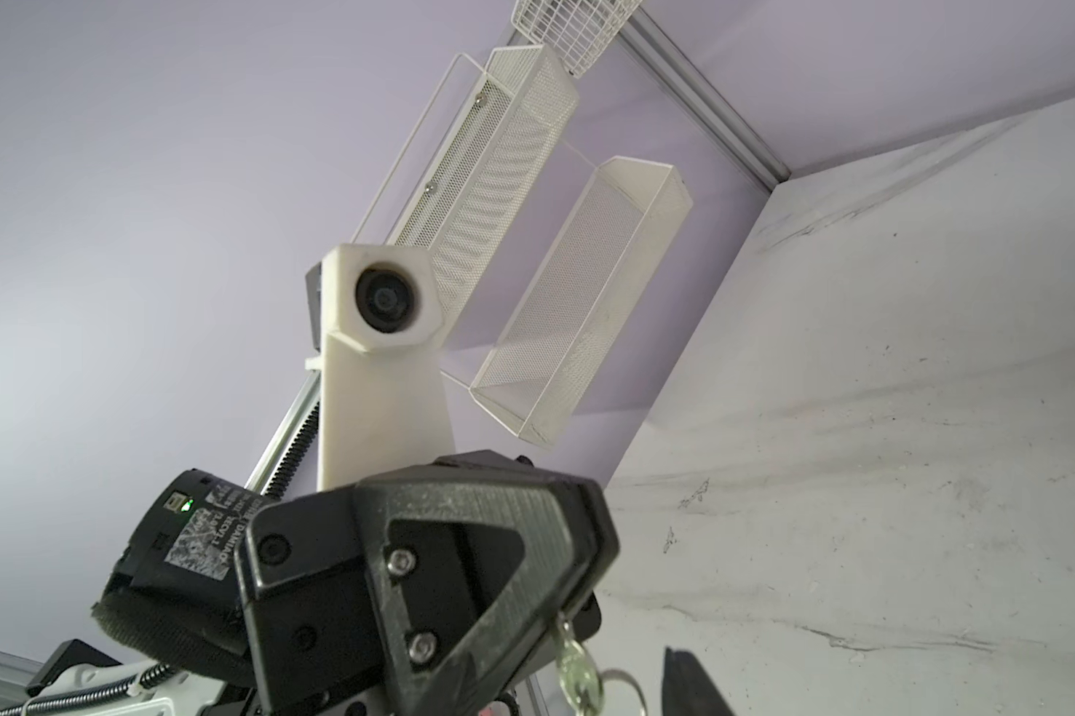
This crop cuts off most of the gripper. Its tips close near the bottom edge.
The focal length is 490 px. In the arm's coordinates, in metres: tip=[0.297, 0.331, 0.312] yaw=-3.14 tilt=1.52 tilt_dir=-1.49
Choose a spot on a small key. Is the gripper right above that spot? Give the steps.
Small key: pixel (573, 668)
Where the gripper would land: below the picture
Error right in the picture ~ -0.004 m
Error up in the picture ~ 0.006 m
Picture right, in the arm's axes = (cos(yaw), sin(yaw)) = (cos(-3.14), sin(-3.14)) = (-1.000, -0.002)
Picture up, in the arm's axes = (-sin(yaw), cos(yaw)) = (0.002, -1.000)
Move = error right * picture right + error up * picture up = -0.004 * (-1.000, -0.002) + 0.006 * (0.002, -1.000) = (0.004, -0.006) m
Target = tip + move = (0.297, 0.331) + (0.004, -0.006) = (0.301, 0.325) m
Distance to move = sqrt(0.004**2 + (-0.006)**2) = 0.007 m
Lined up (within 0.02 m)? 0.007 < 0.02, so yes
